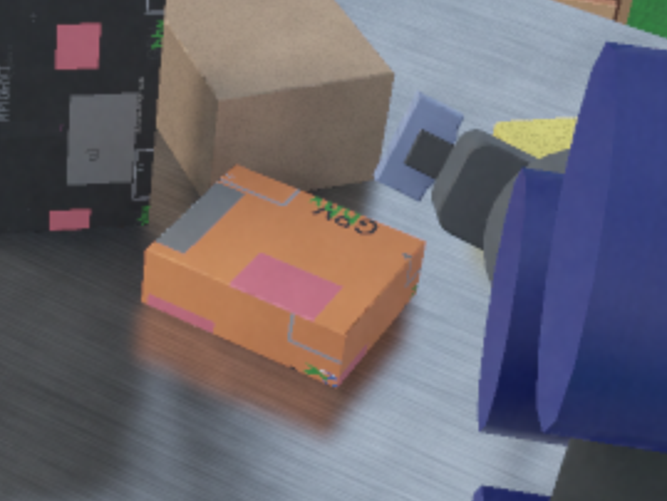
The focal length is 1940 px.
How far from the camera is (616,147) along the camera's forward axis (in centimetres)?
29.2

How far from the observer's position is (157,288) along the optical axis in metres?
0.76

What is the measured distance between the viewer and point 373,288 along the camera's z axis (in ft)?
2.46

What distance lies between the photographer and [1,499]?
2.216 feet

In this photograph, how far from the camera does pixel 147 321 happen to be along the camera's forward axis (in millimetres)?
762

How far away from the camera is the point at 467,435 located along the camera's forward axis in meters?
0.73

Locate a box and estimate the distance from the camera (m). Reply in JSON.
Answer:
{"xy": [269, 80], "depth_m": 0.806}
